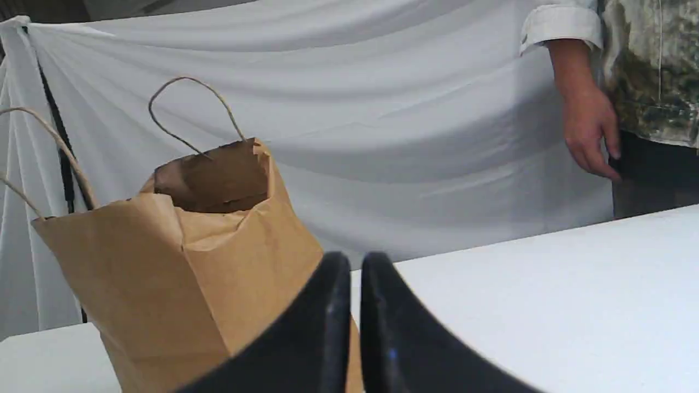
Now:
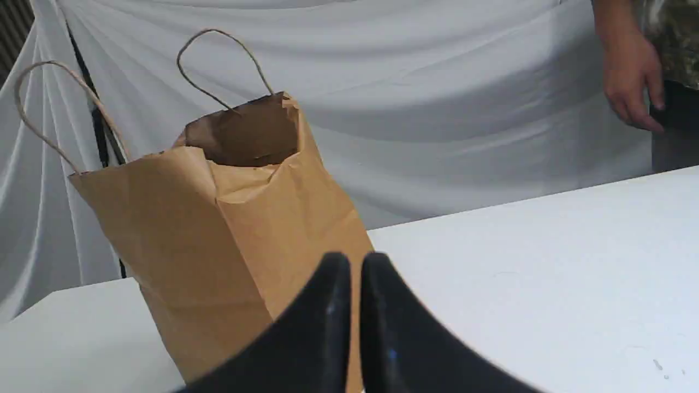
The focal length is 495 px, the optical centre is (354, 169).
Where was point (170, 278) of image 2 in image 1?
[133, 327]
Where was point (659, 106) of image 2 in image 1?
[616, 155]
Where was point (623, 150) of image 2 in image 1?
[587, 194]
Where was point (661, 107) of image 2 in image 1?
[617, 156]
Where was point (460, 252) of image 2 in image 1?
[429, 298]
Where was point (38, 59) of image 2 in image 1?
[6, 99]
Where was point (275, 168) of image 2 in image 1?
[244, 214]
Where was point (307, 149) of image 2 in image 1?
[277, 195]
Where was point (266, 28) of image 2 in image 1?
[241, 72]
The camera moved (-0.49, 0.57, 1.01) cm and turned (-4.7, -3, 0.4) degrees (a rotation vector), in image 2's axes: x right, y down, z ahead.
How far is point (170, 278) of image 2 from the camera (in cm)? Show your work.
Match in image 1: (133, 327)
Lens distortion: small
With the camera's turn undone = (133, 327) rotated by (4.7, 3, -0.4) degrees = (169, 282)
Parallax in y = 282 - 278 = 4 px, too small to triangulate
Estimated depth ≈ 43.3 cm
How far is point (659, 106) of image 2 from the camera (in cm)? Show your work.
Match in image 1: (616, 155)
Lens distortion: small
With the camera's turn undone = (616, 155) rotated by (4.7, 3, -0.4) degrees = (652, 111)
Parallax in x = 652 - 659 = -7 px, too small to triangulate
Estimated depth ≈ 78.5 cm
